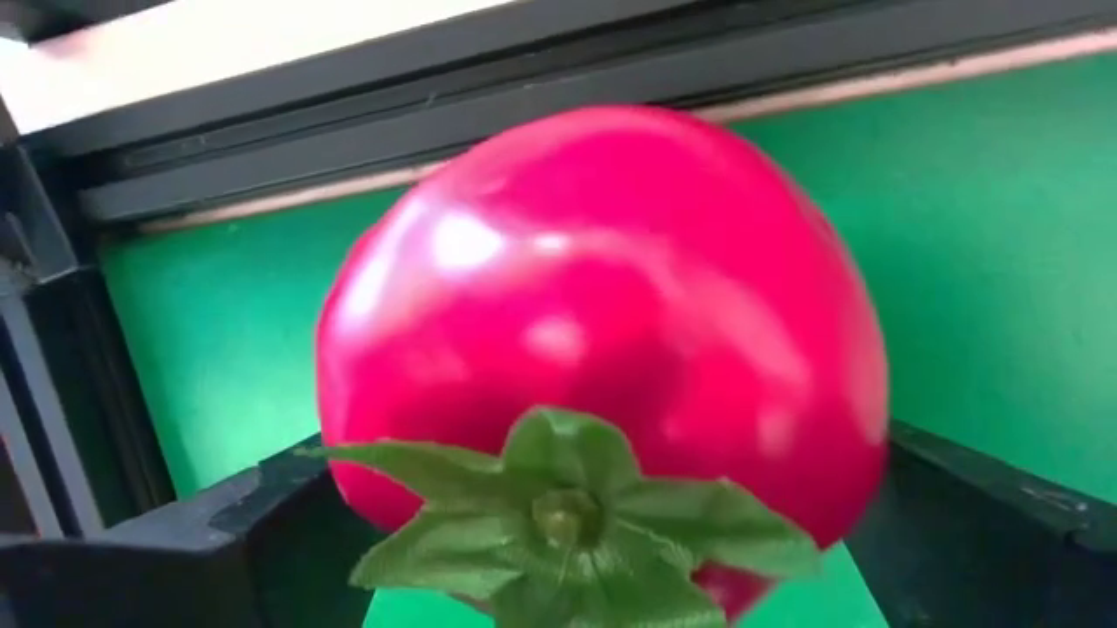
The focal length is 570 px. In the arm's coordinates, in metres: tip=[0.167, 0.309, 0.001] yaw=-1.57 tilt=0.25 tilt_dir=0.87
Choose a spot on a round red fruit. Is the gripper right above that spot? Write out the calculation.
Round red fruit: at (603, 341)
Where the gripper would land: (615, 418)
Error right in the picture ≈ 0.003 m
Error up in the picture ≈ 0.026 m
Picture right, in the arm's axes = (cos(yaw), sin(yaw)) = (cos(-1.57), sin(-1.57)) = (0.001, -1.000)
Picture up, in the arm's axes = (-sin(yaw), cos(yaw)) = (1.000, 0.001)
Move = error right × picture right + error up × picture up = 0.003 × (0.001, -1.000) + 0.026 × (1.000, 0.001) = (0.026, -0.003) m
Target = tip + move = (0.167, 0.309) + (0.026, -0.003) = (0.193, 0.306) m
Distance to move = √(0.026² + (-0.003)²) = 0.026 m
Lined up (within 0.02 m)? 0.026 ≥ 0.02, so no
